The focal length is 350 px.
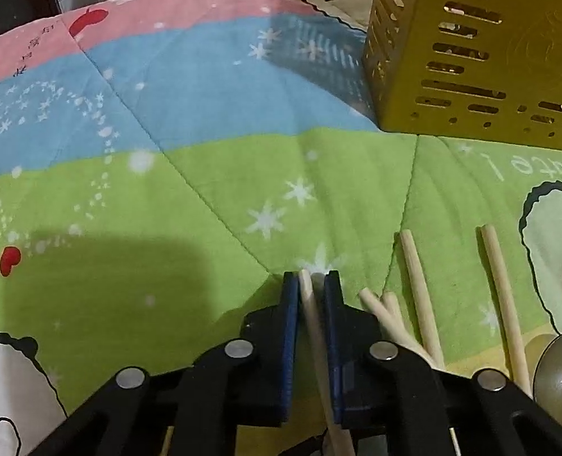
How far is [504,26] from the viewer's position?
0.111m

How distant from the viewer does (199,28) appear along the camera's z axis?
0.693 feet

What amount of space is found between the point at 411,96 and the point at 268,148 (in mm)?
74

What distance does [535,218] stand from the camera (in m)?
0.137

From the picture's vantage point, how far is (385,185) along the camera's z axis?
0.488 feet

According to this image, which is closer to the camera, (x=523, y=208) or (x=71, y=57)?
(x=523, y=208)

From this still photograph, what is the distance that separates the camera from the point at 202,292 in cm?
12.5

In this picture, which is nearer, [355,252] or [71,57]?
[355,252]

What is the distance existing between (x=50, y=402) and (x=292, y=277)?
0.107 m

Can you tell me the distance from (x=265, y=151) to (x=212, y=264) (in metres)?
0.059

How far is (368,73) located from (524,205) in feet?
0.381

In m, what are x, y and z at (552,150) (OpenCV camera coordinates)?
(0.171, -0.046, 0.168)

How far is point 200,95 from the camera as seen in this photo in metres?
0.176

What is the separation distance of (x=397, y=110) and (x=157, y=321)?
0.144 m

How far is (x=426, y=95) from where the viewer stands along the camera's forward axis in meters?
0.151

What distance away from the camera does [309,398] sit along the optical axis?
0.106 m

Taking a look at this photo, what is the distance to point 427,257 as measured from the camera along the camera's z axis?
0.428 ft

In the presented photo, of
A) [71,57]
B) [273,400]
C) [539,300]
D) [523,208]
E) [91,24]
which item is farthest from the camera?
[91,24]

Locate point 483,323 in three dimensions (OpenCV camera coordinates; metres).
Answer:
(0.076, 0.038, 0.114)

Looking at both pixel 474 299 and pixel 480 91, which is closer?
pixel 474 299

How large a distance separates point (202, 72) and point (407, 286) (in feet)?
0.521

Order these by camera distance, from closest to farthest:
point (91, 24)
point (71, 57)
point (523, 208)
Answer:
point (523, 208), point (71, 57), point (91, 24)

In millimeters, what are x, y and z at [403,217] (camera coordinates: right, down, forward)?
(51, -4, 140)
